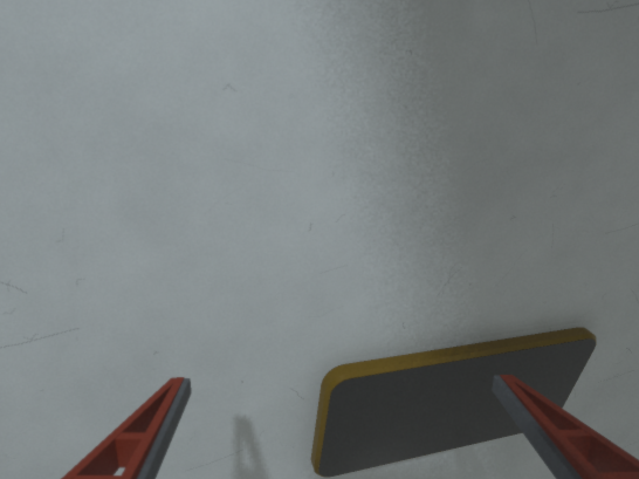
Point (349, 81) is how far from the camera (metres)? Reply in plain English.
Measured from the camera, point (349, 81) is 0.132m away.
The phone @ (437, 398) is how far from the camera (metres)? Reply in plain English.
Measured from the camera, the phone @ (437, 398) is 0.210m away.
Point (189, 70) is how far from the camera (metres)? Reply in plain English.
Measured from the camera, point (189, 70) is 0.117m away.
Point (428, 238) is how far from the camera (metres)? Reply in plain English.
Measured from the camera, point (428, 238) is 0.171m away.
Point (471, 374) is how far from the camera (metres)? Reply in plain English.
Measured from the camera, point (471, 374) is 0.209m away.
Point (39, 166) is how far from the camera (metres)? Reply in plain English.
Measured from the camera, point (39, 166) is 0.116m away.
